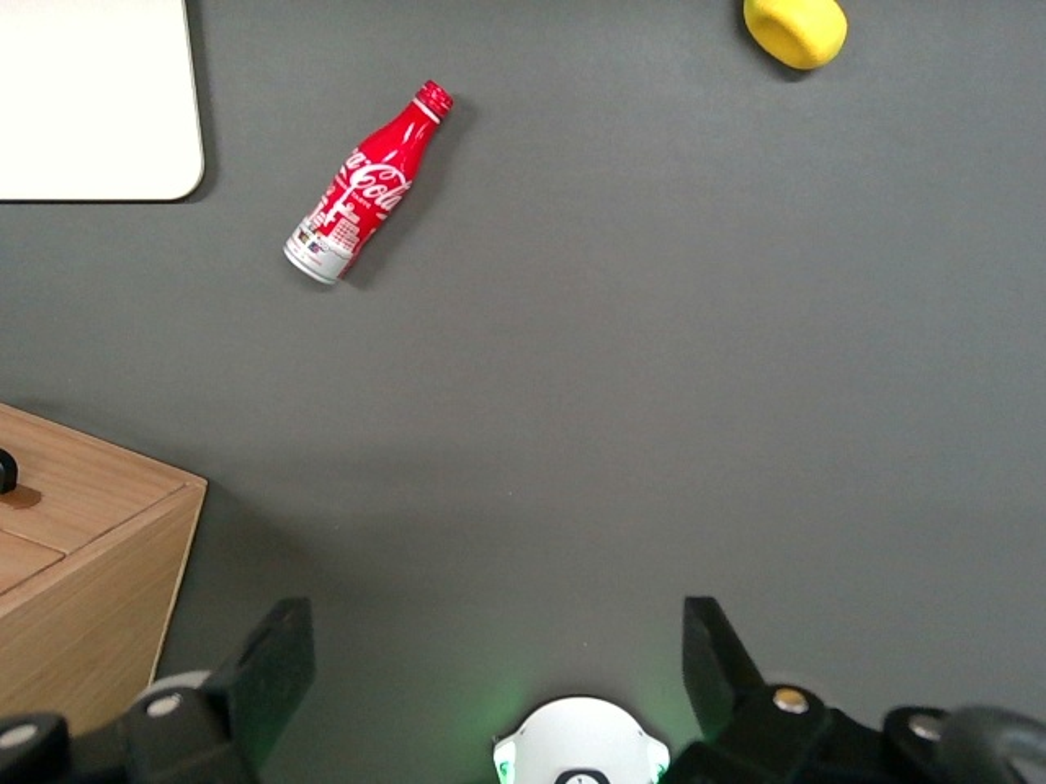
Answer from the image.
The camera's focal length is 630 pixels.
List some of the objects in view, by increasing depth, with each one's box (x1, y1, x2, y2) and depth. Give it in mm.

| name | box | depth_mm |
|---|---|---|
| wooden drawer box | [0, 405, 206, 733] | 485 |
| red Coca-Cola bottle | [284, 82, 453, 284] | 503 |
| white plastic device | [0, 0, 204, 201] | 541 |

